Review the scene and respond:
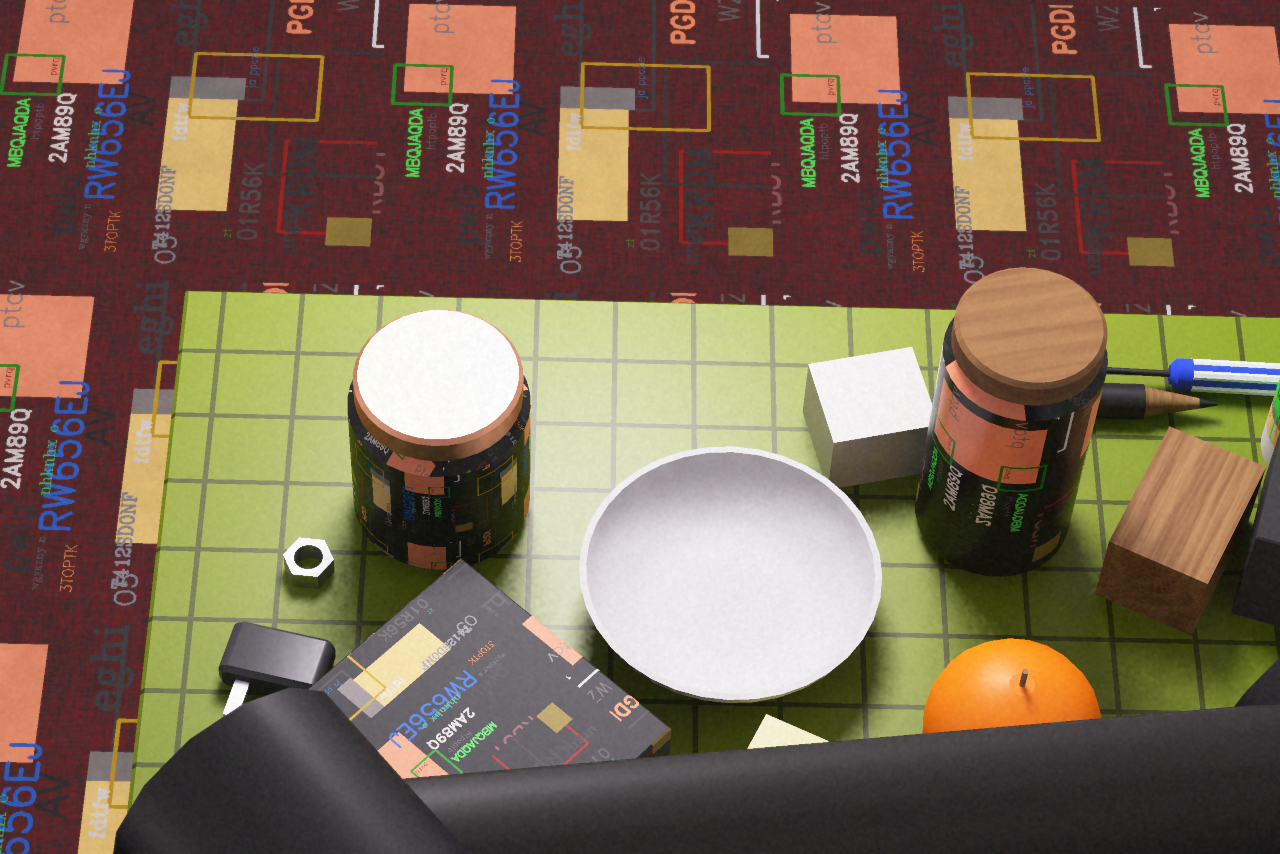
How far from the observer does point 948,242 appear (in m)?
2.506

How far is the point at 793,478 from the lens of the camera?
4.735 ft

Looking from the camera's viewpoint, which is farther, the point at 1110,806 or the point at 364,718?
the point at 364,718

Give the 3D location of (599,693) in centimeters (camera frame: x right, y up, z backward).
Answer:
(-1.7, -10.9, -134.7)

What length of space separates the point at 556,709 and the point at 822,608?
0.146m

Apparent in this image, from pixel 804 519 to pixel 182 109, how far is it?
1.230m

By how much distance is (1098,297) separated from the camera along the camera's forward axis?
248.0 centimetres

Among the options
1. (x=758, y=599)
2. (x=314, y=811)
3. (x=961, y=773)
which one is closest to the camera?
(x=314, y=811)

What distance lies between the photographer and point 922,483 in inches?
56.47

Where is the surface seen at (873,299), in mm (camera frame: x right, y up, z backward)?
(176, 96, -2472)

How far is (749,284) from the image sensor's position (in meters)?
2.476

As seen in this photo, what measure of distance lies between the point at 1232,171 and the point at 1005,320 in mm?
1256

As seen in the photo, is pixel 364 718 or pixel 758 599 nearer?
pixel 364 718

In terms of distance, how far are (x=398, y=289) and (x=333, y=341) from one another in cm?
95.4

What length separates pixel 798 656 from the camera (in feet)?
4.630

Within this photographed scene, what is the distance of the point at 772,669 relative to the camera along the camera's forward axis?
140.8 cm

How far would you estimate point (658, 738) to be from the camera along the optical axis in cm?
133.6
